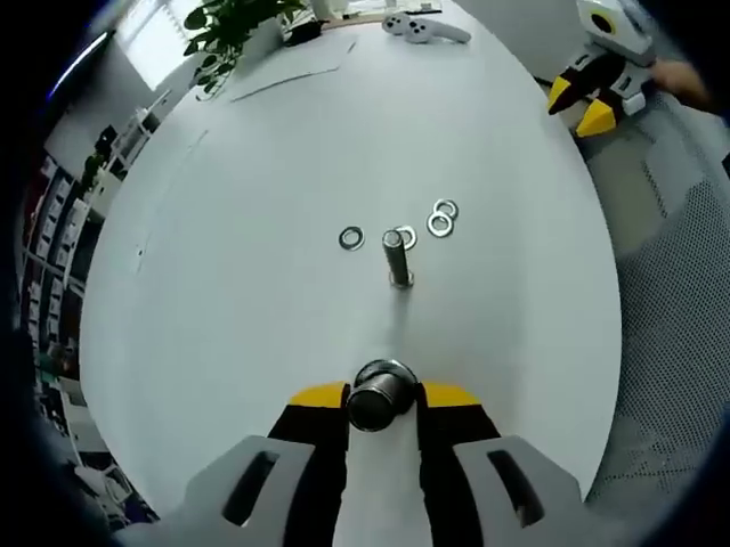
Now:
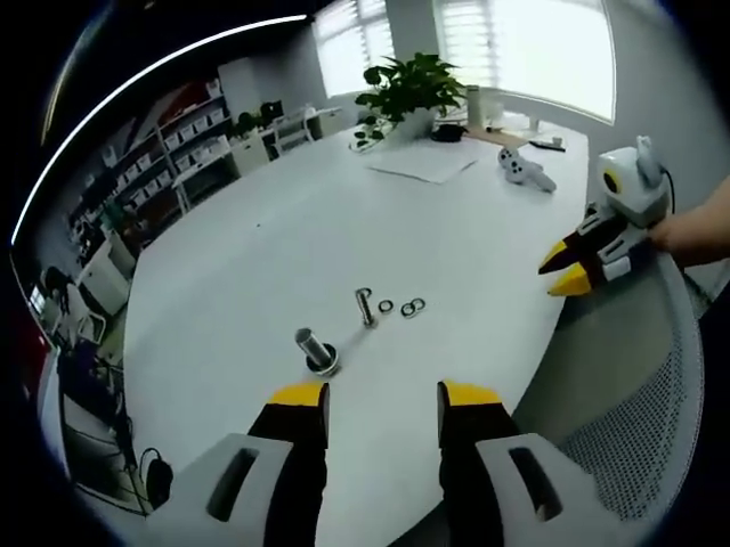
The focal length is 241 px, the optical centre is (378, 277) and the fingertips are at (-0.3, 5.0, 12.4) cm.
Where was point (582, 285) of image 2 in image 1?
[608, 121]
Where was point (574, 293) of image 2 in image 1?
[600, 130]
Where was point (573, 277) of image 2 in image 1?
[600, 114]
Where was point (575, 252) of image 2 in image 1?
[576, 86]
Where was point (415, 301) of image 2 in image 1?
[441, 209]
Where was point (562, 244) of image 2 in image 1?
[564, 81]
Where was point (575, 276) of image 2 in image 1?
[602, 113]
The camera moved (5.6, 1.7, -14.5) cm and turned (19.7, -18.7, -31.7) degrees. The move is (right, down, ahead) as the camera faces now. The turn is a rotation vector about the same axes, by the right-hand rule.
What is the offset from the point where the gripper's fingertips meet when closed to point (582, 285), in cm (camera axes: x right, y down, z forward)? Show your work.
Same point in image 1: (608, 121)
Lens distortion: too large to triangulate
Depth ~ 18.7 cm
Right of the camera ~ 21.6 cm
Down from the camera ~ 0.8 cm
Offset = (right, down, depth) - fingertips = (21.6, 0.8, 18.7) - (-0.3, 5.0, 12.4) = (21.9, -4.2, 6.3) cm
Between the fingers? no
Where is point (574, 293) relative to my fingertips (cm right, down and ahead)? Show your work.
Same point in image 1: (600, 130)
Lens distortion: too large to triangulate
Depth ~ 19.6 cm
Right of the camera ~ 21.1 cm
Down from the camera ~ 1.7 cm
Offset = (right, down, depth) - fingertips = (21.1, 1.7, 19.6) - (-0.3, 5.0, 12.4) = (21.4, -3.3, 7.2) cm
Between the fingers? no
